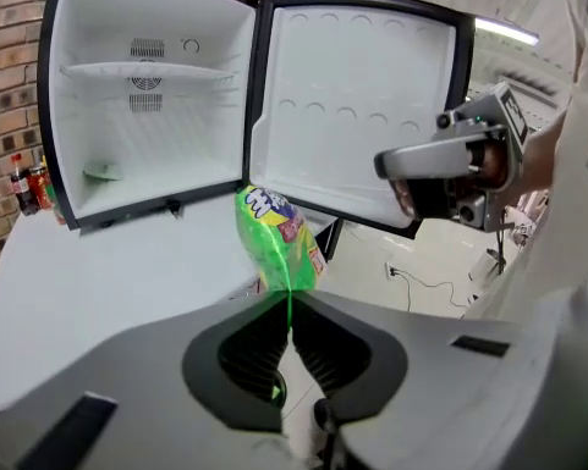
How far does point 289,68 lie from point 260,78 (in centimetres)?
6.6

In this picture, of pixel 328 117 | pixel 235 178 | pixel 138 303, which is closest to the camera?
pixel 138 303

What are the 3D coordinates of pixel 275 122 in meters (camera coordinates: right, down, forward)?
(-0.036, -0.233, 0.338)

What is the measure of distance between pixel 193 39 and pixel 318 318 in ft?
2.183

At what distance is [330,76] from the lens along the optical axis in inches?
10.24

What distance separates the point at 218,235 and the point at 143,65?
1.214 feet

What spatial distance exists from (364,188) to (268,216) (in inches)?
10.93

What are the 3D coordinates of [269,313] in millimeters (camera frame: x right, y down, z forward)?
(-12, 40, 93)

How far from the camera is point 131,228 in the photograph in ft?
0.972

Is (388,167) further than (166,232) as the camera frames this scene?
No

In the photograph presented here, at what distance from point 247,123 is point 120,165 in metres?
0.383

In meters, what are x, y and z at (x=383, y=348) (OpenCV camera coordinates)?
(0.032, 0.041, 0.060)

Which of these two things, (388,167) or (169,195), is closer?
(388,167)

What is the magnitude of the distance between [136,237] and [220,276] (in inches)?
7.54

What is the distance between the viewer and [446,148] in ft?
0.370

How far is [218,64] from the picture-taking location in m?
0.340

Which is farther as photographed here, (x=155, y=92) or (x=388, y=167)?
(x=155, y=92)

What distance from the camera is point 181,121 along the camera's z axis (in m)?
0.425

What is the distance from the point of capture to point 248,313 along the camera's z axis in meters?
0.085

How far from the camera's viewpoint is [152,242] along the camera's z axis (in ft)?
0.955

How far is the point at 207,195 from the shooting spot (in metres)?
0.433

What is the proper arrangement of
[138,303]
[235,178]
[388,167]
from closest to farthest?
1. [388,167]
2. [138,303]
3. [235,178]

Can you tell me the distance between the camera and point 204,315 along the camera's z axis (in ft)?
0.264
